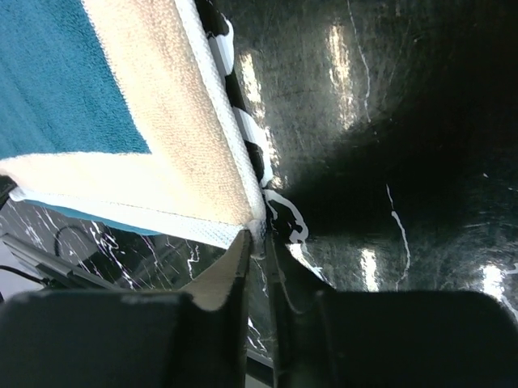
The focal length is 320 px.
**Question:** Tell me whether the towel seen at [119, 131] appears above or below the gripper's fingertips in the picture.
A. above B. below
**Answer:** A.

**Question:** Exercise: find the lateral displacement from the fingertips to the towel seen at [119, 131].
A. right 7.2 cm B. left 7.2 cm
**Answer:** B.

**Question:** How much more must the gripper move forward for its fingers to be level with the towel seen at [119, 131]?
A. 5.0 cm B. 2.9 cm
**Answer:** A.

